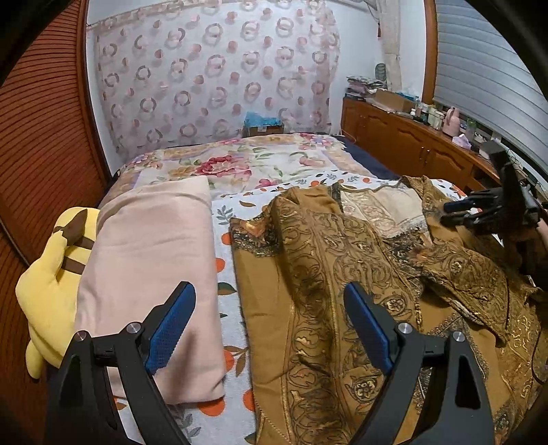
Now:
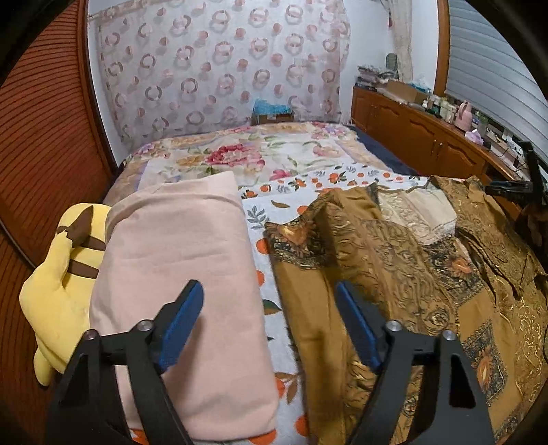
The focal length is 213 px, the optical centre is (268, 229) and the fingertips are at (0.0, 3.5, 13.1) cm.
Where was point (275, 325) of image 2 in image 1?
[229, 304]
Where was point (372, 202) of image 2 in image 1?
[332, 199]
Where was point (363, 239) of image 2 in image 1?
[309, 226]
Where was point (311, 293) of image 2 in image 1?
[263, 277]
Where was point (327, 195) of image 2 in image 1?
[286, 193]
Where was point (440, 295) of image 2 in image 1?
[398, 283]
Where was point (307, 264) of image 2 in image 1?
[262, 252]
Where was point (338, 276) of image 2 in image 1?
[285, 260]
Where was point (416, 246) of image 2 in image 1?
[374, 238]
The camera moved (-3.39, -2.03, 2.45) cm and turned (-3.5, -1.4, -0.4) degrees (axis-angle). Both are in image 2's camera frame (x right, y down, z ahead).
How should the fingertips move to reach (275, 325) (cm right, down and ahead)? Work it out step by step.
Same point in image 1: (229, 304)
Lens distortion: too large to triangulate
Depth by eye: about 15.1 cm
Right of the camera: about 0.5 cm
Down from the camera: about 7.3 cm
Offset = (right, down, depth) - fingertips = (0.5, 7.3, 15.1) - (0.0, 3.5, 13.1) = (0.5, 3.8, 2.0) cm
Between the fingers? no
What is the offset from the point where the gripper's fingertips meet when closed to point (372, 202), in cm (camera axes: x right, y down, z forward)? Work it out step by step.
Same point in image 1: (332, 199)
Lens distortion: too large to triangulate
Depth by eye: about 21.0 cm
Right of the camera: about 11.3 cm
Down from the camera: about -3.0 cm
Offset = (right, down, depth) - fingertips = (11.3, -3.0, 21.0) - (0.0, 3.5, 13.1) = (11.3, -6.5, 7.9) cm
Between the fingers? no
